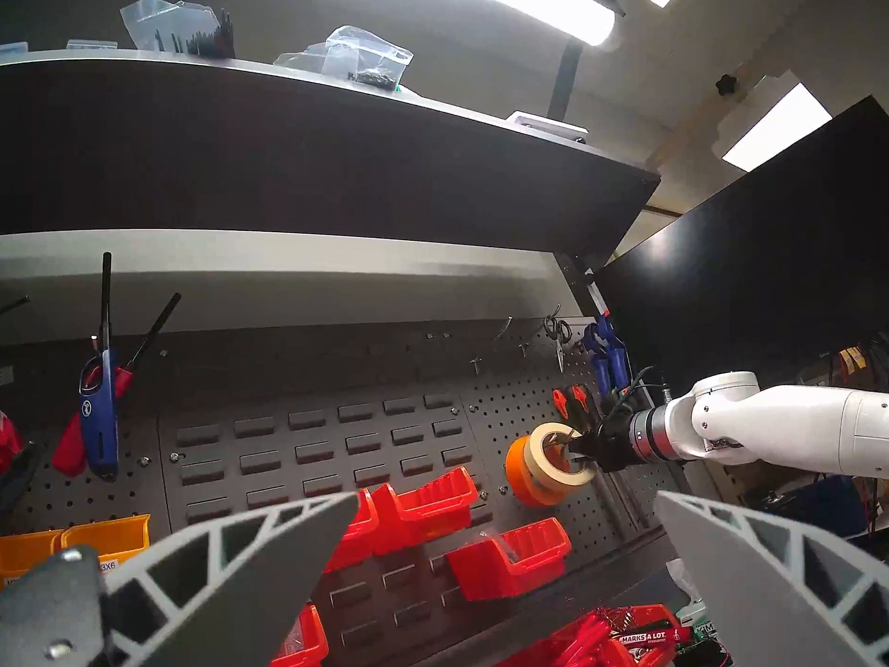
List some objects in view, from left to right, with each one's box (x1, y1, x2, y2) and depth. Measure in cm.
1. red screwdriver: [51, 292, 181, 478], 40.4 cm
2. yellow plastic bin: [60, 515, 150, 573], 44.7 cm
3. clear plastic bag: [274, 26, 413, 91], 54.6 cm
4. red plastic bin: [324, 489, 380, 572], 46.6 cm
5. red plastic bin: [372, 466, 478, 555], 52.4 cm
6. red plastic bin: [447, 517, 571, 600], 57.9 cm
7. scissors: [543, 304, 572, 373], 86.1 cm
8. blue pliers: [581, 315, 630, 401], 95.4 cm

